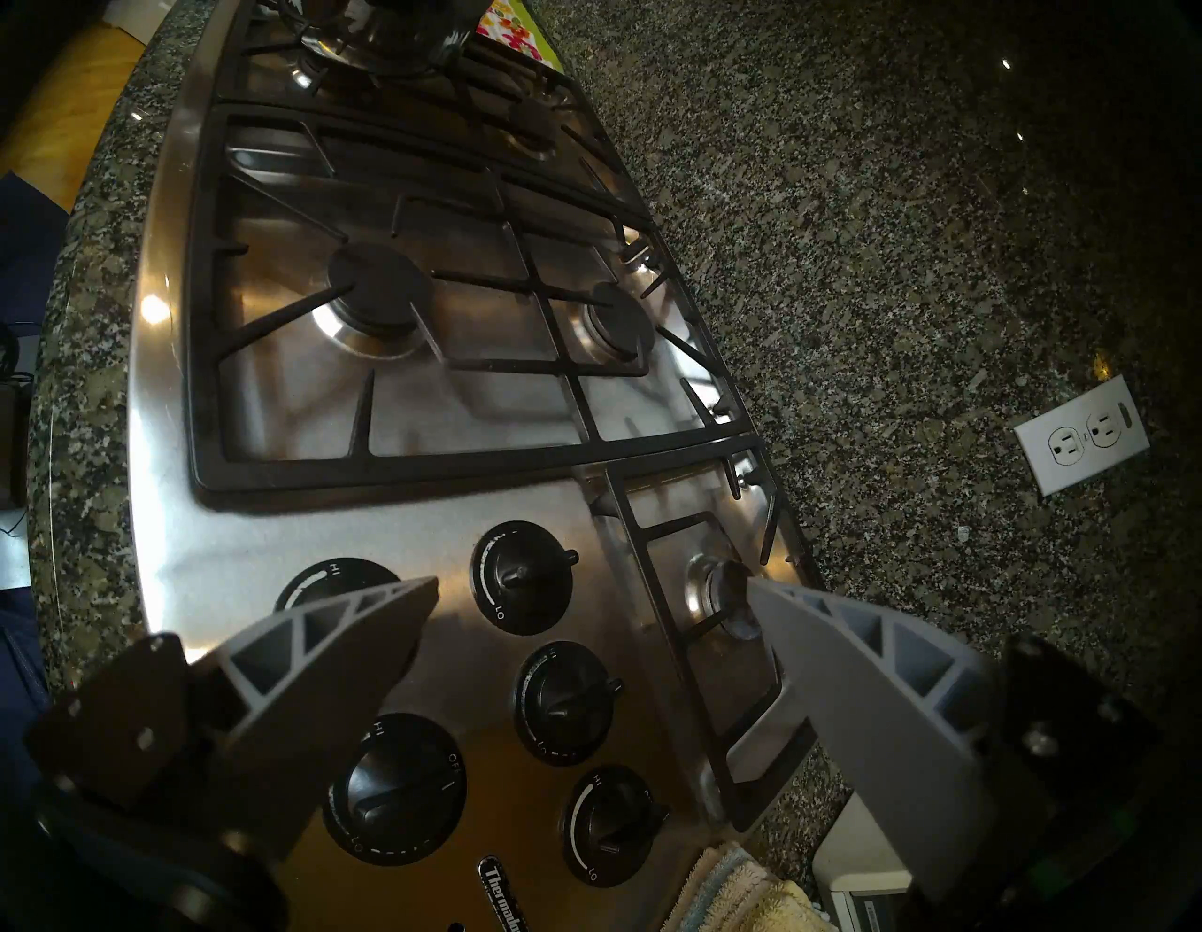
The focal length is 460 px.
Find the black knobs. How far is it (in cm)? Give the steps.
Location: (520, 580)
Opposite edges: (511, 633), (531, 522)
Apparent size = sqrt((531 - 511)^2 + (633 - 522)^2) = 113 px
Physical size: about 6.7 cm
Depth = focal length * physical size / apparent size = 460 * 6.7 / 113 = 27.3 cm
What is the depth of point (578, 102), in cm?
59.6
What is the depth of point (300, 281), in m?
0.253
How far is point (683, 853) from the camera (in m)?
0.257
